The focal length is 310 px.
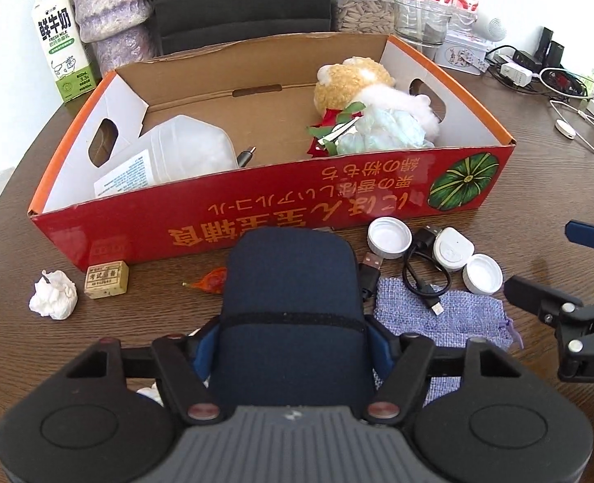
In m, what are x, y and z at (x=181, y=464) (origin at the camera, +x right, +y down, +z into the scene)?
(-0.020, 0.038, 0.040)

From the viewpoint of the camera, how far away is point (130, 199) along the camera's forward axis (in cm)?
14.4

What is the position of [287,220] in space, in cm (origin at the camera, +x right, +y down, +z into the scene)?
(-0.6, -1.3, 19.0)

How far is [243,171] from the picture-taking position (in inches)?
5.78

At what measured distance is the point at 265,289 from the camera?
134mm

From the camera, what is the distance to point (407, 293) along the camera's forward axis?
0.174 meters

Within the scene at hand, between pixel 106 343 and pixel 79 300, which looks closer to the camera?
pixel 106 343

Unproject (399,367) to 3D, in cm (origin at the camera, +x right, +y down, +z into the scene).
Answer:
(2.9, 3.5, 7.8)

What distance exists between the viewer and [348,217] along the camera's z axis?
20.0 centimetres

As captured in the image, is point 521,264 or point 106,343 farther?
point 521,264

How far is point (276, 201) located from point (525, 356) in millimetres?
194

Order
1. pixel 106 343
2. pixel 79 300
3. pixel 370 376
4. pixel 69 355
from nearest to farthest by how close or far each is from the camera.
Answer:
pixel 106 343, pixel 370 376, pixel 69 355, pixel 79 300

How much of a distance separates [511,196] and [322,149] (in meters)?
0.187

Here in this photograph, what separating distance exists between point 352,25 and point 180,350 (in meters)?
0.482

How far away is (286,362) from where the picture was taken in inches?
4.35

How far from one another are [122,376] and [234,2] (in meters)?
0.463

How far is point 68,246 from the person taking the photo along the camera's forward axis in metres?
0.162

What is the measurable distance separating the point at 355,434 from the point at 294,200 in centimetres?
13.9

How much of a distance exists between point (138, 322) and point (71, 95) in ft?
1.599

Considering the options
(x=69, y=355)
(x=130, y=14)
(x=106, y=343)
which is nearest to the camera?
(x=106, y=343)

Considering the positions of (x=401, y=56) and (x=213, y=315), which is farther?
(x=401, y=56)

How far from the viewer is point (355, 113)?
0.222 metres

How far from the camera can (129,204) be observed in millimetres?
147
